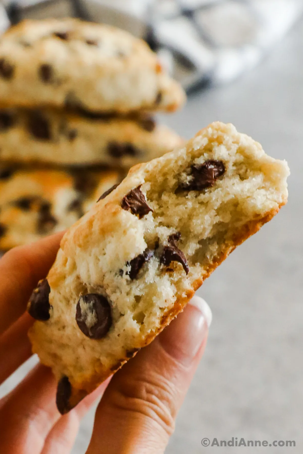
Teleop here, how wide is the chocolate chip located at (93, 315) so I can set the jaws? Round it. 1 centimetre
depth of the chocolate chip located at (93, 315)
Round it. 14 centimetres
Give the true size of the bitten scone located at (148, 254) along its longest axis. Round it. 7 centimetres
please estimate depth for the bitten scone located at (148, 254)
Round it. 15 centimetres
